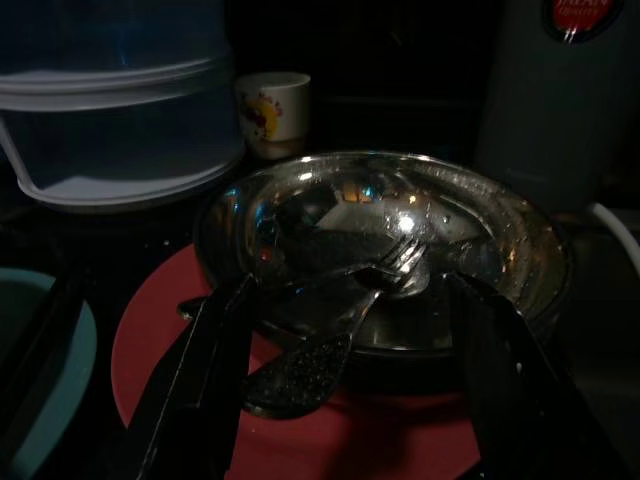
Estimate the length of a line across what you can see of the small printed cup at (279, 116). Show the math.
True span ≈ 7.6 cm
Endpoints: (239, 116), (308, 116)
Apparent span = 308 - 239 = 69 px
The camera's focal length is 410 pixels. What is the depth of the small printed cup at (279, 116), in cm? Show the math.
Distance = focal length · true span / apparent span = 410 · 7.6 / 69 = 45.2 cm
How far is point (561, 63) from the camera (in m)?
0.29
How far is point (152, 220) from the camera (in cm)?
35.7
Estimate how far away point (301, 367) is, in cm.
9.9
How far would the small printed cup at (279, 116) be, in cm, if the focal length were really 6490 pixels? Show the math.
Distance = focal length · true span / apparent span = 6490 · 7.6 / 69 = 714.8 cm
